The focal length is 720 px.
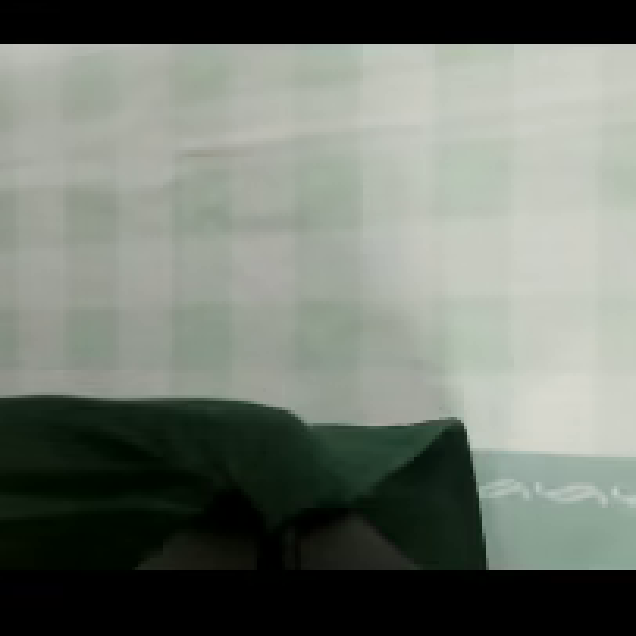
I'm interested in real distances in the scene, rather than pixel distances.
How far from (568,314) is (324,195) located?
144 millimetres

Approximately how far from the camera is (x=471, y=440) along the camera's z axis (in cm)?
37.6

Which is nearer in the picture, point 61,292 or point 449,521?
point 449,521

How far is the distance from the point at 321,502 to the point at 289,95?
0.307 meters

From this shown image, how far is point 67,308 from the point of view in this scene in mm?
456

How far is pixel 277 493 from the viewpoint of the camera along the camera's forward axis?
181mm

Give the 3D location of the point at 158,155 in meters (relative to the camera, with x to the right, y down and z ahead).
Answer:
(-0.099, -0.101, 0.442)

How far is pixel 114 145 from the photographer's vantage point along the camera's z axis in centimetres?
45.1

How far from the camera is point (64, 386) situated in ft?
1.488

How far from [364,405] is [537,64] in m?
0.197

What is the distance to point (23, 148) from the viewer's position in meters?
0.471

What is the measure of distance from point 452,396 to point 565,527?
83 millimetres

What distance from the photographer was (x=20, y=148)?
1.549ft

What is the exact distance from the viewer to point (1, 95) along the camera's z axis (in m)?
0.478

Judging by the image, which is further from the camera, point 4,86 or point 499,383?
point 4,86

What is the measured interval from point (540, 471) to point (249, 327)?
175 mm

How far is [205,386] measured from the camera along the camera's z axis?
424mm

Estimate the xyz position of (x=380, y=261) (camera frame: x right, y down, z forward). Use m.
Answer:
(0.034, -0.031, 0.396)

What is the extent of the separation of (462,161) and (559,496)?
0.584ft

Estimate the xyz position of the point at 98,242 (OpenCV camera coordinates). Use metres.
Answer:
(-0.140, -0.048, 0.452)
